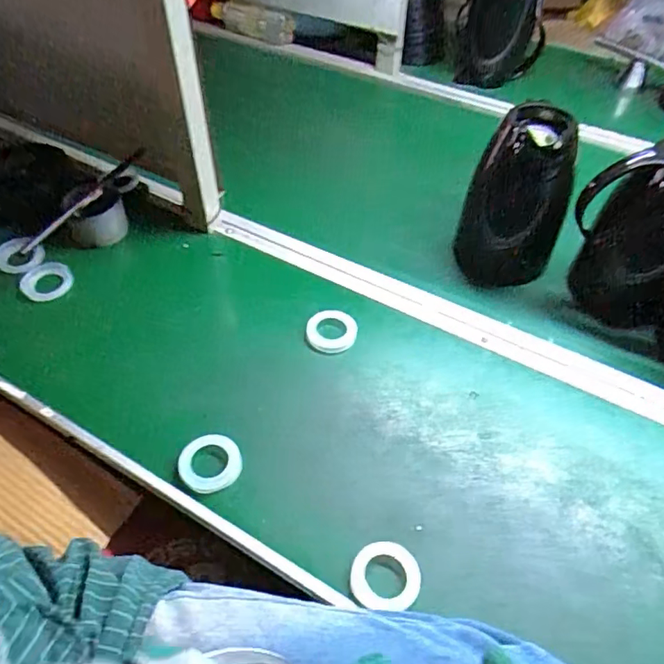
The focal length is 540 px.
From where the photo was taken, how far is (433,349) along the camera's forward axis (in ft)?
2.137

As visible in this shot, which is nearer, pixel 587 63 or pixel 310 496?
pixel 310 496

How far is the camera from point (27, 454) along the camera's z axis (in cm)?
58.2

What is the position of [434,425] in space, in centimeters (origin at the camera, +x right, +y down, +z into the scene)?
(10.9, 9.9, 57.6)

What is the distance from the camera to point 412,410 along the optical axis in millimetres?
585

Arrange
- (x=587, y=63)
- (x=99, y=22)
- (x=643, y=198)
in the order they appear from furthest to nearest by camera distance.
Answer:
(x=587, y=63) → (x=99, y=22) → (x=643, y=198)

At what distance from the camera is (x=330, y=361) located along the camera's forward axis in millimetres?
639

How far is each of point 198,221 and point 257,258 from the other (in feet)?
0.347

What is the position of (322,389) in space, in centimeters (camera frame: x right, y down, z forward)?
(-1.1, 6.5, 61.2)

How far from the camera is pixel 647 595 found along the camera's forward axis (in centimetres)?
47.5

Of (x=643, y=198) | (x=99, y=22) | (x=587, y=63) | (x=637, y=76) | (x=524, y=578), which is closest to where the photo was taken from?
(x=524, y=578)

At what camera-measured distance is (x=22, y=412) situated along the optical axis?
593mm

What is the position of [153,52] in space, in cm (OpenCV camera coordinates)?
(-19.4, -30.3, 58.9)

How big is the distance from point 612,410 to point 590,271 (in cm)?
18.2

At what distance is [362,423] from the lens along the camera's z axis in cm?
57.6

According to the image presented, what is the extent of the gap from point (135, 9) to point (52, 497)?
531 millimetres

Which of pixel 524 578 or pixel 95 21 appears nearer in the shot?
pixel 524 578

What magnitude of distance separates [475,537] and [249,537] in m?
0.208

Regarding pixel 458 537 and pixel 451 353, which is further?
pixel 451 353

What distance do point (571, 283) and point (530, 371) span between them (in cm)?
15.0

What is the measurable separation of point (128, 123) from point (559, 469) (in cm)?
69.5

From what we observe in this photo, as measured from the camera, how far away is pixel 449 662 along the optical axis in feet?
1.070

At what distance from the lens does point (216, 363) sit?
0.656m
